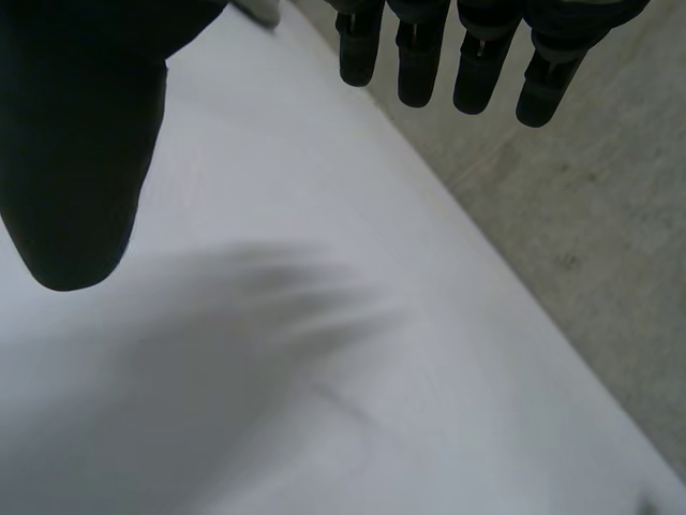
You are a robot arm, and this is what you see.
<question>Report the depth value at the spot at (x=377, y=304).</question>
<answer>It's 12.1 inches away.</answer>
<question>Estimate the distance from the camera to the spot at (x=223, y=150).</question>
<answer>12.0 inches from the camera.</answer>
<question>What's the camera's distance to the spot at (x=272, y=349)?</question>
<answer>I'd say 8.4 inches.</answer>
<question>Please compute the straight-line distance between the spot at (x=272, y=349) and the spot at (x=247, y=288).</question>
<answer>The distance is about 1.5 inches.</answer>
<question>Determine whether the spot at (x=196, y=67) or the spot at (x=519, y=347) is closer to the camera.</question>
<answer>The spot at (x=196, y=67) is the nearer one.</answer>
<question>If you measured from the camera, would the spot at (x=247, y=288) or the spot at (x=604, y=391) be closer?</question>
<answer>The spot at (x=247, y=288) is nearer the lens.</answer>
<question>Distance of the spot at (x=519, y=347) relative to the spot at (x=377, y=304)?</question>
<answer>I'd say 8.9 inches.</answer>
